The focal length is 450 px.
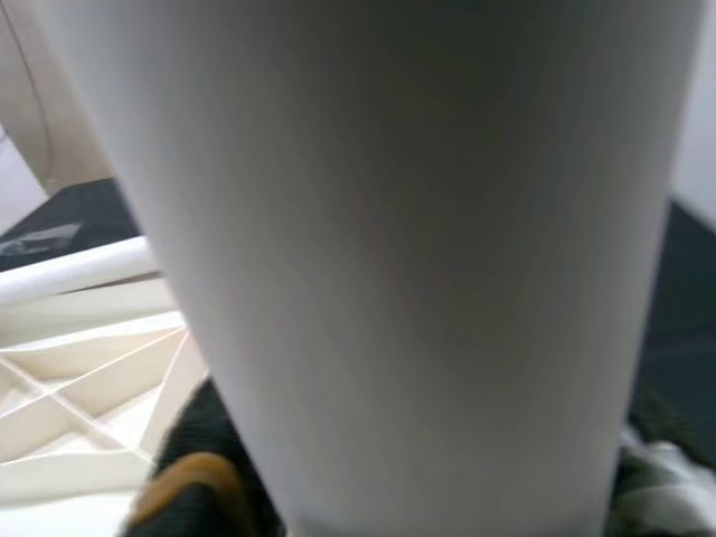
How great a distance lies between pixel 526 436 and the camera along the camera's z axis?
0.061m

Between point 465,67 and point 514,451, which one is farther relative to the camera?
point 514,451

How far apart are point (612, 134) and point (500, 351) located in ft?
0.086

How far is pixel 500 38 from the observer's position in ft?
0.134

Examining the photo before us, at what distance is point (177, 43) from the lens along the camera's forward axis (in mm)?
42

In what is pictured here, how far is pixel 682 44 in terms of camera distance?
44 millimetres

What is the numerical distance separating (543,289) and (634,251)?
0.013 m

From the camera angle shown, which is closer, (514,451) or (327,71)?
(327,71)

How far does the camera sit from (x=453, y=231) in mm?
46

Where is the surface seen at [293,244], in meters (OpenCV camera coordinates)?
(-0.007, -0.002, 0.048)

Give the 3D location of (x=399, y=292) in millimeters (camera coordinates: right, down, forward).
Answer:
(5, 3, 49)

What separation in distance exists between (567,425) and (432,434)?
0.061 feet

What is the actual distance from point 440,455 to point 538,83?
48mm

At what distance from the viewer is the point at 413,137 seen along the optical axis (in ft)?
0.142

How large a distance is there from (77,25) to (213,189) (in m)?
0.020

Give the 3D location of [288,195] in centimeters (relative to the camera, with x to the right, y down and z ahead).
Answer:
(-0.7, -0.7, 4.6)

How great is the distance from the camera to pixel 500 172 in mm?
44

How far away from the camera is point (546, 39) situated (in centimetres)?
4.1

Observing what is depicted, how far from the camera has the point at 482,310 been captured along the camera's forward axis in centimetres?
5.1

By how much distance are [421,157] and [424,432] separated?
0.118ft
